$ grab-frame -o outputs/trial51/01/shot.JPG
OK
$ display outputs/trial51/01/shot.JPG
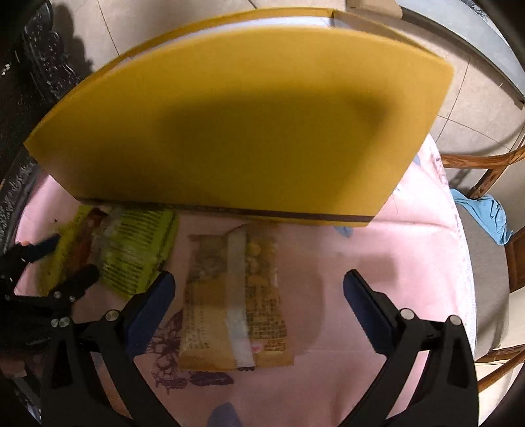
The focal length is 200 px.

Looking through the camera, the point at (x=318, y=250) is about 12.9 cm away.
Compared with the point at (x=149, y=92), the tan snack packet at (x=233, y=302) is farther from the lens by 4.9 cm.
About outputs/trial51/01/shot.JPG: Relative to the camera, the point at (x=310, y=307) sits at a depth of 11.3 cm.
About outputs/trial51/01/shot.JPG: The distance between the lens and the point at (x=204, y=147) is 8.5 cm.
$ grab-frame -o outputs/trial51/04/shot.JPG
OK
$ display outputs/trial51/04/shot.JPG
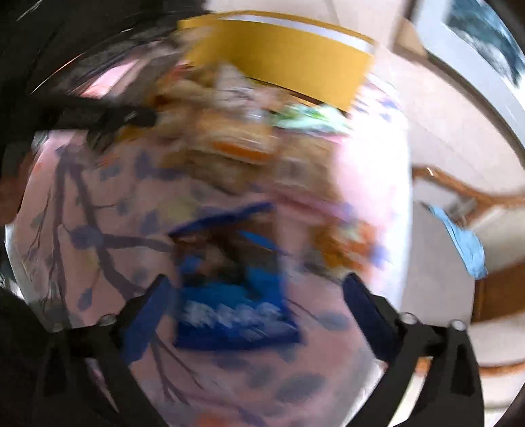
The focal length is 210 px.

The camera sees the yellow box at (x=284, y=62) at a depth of 24.7 cm.
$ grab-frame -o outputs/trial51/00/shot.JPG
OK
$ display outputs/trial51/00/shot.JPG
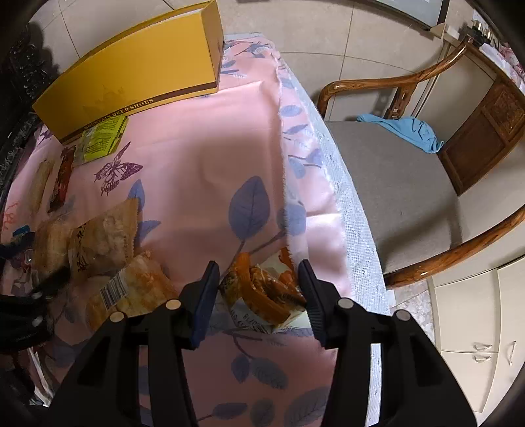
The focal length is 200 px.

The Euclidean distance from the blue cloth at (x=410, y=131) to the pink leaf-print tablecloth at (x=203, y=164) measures 70.8 cm.
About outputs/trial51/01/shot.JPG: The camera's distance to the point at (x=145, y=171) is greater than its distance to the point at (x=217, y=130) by 3.1 cm.
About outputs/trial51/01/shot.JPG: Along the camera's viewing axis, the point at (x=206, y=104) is 6.3 cm out.
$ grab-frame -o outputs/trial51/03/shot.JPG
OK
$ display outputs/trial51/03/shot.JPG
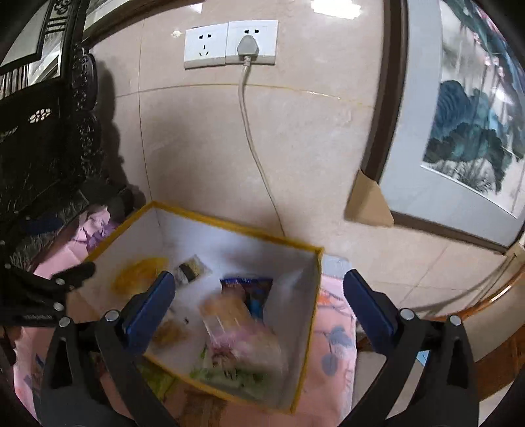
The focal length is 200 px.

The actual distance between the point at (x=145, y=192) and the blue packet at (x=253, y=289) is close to 38.7 cm.
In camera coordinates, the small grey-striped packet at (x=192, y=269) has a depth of 35.7 cm.
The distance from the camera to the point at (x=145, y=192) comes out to 48.2 cm.
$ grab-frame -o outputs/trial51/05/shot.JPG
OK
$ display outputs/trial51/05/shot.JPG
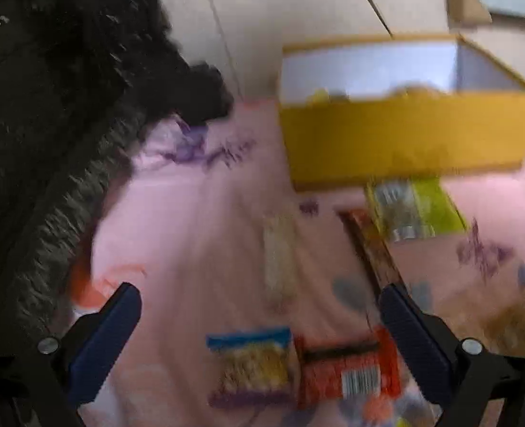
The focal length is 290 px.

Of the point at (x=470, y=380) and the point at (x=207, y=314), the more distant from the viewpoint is the point at (x=207, y=314).
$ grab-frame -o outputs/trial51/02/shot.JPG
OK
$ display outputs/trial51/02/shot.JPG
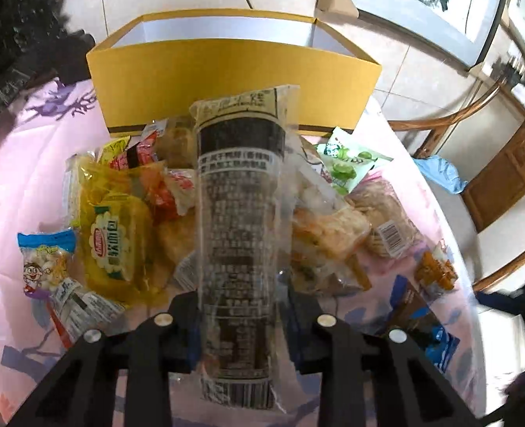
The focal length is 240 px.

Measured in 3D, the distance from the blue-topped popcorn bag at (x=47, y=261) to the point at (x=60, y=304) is 4.7 cm.
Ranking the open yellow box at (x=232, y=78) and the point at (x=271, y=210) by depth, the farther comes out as the open yellow box at (x=232, y=78).
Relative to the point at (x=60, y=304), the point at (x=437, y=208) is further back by 15.4 cm.
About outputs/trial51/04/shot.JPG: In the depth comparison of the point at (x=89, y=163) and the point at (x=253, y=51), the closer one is the point at (x=89, y=163).
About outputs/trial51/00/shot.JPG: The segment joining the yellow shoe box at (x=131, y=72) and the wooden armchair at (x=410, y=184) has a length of 65.1 cm.
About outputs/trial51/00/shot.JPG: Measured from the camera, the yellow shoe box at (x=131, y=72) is 16.6 cm away.
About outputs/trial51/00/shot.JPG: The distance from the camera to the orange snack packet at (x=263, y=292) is 9.8 cm.
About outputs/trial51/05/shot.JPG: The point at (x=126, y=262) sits 33.2 cm from the camera.
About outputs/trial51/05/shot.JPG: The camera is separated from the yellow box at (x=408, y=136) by 26.9 cm.
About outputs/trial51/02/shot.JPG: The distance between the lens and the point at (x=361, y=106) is 26.5 cm.
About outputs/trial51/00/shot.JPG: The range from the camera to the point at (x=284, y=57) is 46.2 cm.
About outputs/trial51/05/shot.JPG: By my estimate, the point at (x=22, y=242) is 24.8 cm from the camera.
